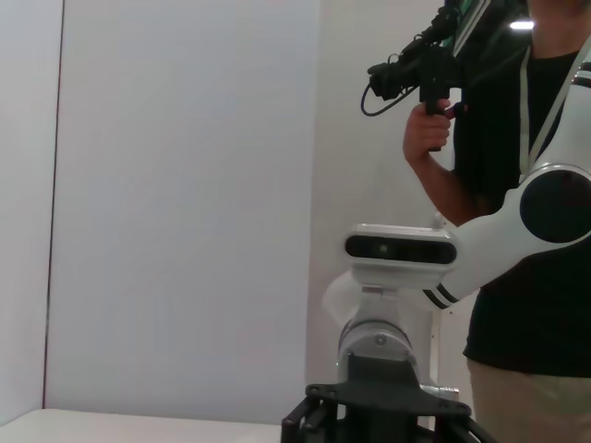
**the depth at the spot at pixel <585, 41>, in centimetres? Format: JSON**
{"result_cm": 84.8}

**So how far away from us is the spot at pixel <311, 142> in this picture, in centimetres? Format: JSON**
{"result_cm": 84.9}

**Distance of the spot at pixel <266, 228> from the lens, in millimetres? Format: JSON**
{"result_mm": 841}

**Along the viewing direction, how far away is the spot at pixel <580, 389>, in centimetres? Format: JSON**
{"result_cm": 86.9}

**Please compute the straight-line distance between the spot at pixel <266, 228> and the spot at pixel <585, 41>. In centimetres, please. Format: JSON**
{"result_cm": 55.4}

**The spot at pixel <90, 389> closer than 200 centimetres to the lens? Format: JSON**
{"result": true}

